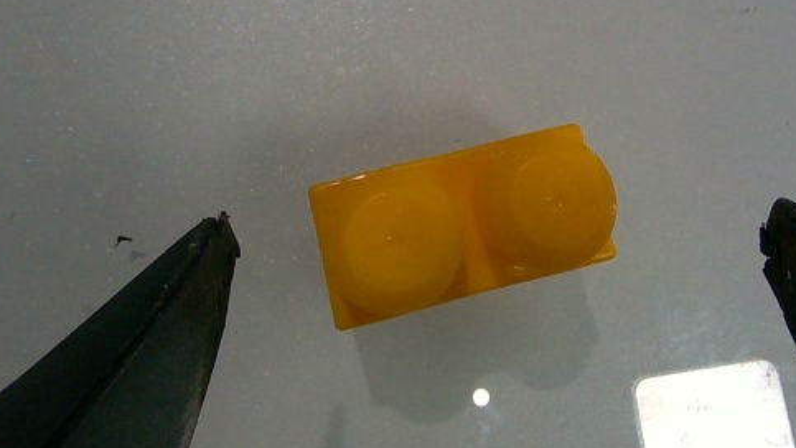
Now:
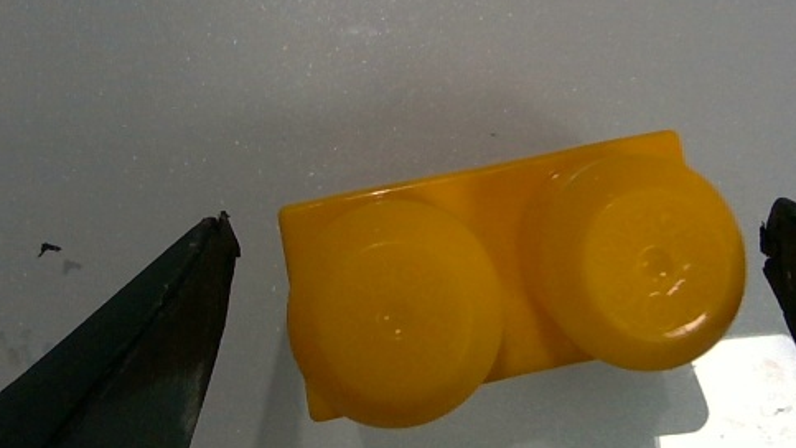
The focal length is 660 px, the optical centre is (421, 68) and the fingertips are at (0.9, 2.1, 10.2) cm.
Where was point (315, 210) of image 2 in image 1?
[334, 186]
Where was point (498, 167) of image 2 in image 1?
[457, 153]
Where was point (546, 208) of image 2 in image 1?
[490, 176]
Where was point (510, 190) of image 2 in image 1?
[466, 167]
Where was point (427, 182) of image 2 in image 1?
[409, 164]
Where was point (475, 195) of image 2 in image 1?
[443, 171]
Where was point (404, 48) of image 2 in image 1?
[387, 79]
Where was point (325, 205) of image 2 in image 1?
[341, 183]
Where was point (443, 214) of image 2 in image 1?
[422, 181]
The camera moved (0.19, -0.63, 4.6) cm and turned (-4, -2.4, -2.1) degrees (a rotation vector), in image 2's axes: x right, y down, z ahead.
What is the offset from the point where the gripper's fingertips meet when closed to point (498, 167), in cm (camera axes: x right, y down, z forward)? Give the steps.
Same point in image 1: (457, 153)
Lens distortion: small
Corrected for the turn = (457, 153) rotated by (4, 2.4, 2.1) degrees = (482, 108)
Parallax in y = 108 - 167 = -59 px
Pixels from centre = 108 - 68 = 40 px
Depth = (focal length * move down - pixels from centre * move ahead) / parallax = (660 * (-0.63) - 40 * 4.6) / (-59) = (-415.8 - 184) / (-59) = -599.8 / (-59) = 10.2 cm
Right of the camera = (x - centre x) * depth / focal length = (498 - 421) * 10.2 / 660 = 1.2 cm
Down from the camera = (y - centre y) * depth / focal length = (167 - 68) * 10.2 / 660 = 1.5 cm
Offset = (right, down, depth) - fingertips = (1.2, 1.5, 10.2) - (0.9, 2.1, 10.2) = (0.3, -0.6, 0.0) cm
Would the fingertips close on that exact spot? yes
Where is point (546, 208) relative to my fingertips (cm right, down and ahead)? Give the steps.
Same point in image 1: (490, 176)
Lens distortion: small
Corrected for the turn = (490, 176) rotated by (4, 2.4, 2.1) degrees = (514, 133)
Parallax in y = 133 - 208 = -75 px
Pixels from centre = 133 - 68 = 65 px
Depth = (focal length * move down - pixels from centre * move ahead) / parallax = (660 * (-0.63) - 65 * 4.6) / (-75) = (-415.8 - 299) / (-75) = -714.8 / (-75) = 9.5 cm
Right of the camera = (x - centre x) * depth / focal length = (546 - 421) * 9.5 / 660 = 1.8 cm
Down from the camera = (y - centre y) * depth / focal length = (208 - 68) * 9.5 / 660 = 2.0 cm
Offset = (right, down, depth) - fingertips = (1.8, 2.0, 9.5) - (0.9, 2.1, 10.2) = (0.9, -0.1, -0.7) cm
Would the fingertips close on that exact spot? yes
